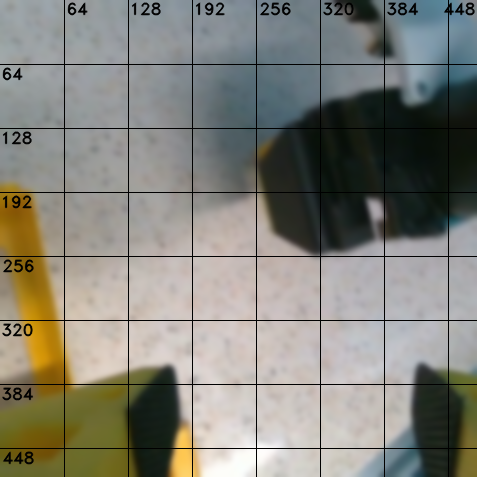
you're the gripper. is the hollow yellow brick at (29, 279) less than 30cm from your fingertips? Yes.
